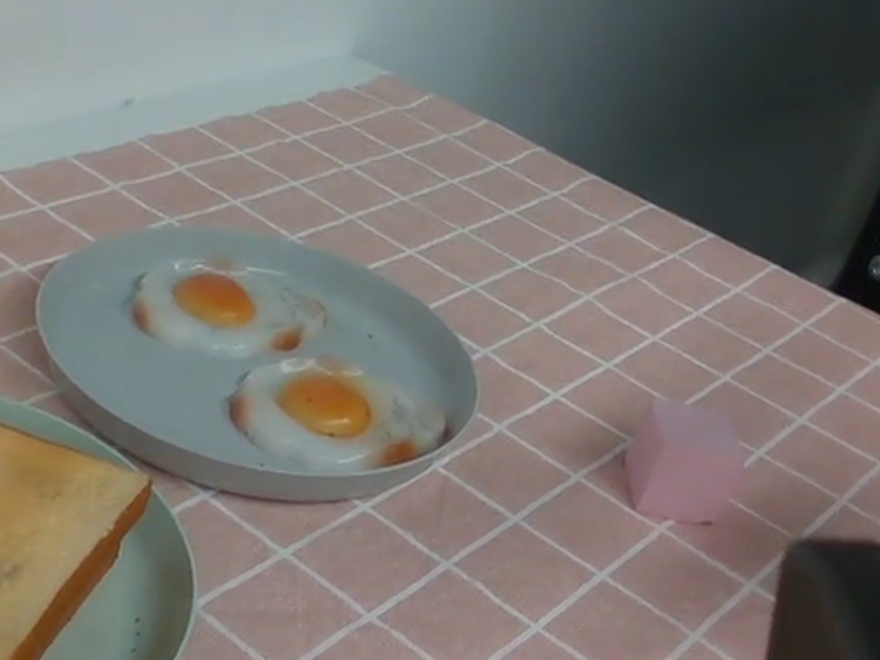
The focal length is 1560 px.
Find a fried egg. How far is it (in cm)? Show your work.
Pixel: (320, 412)
Edge pixels: (229, 407), (445, 423)
Span in the image = sqrt((445 - 229)^2 + (423 - 407)^2) = 217 px
Physical span: about 8.9 cm
Depth = focal length * physical span / span in the image = 1560 * 8.9 / 217 = 64.0 cm
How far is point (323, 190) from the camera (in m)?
0.847
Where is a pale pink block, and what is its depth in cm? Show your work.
Pixel: (682, 455)
Edge pixels: (625, 449), (738, 477)
Span in the image = sqrt((738 - 625)^2 + (477 - 449)^2) = 116 px
Physical span: about 4.5 cm
Depth = focal length * physical span / span in the image = 1560 * 4.5 / 116 = 60.5 cm
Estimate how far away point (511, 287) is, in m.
0.797
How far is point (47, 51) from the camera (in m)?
0.774
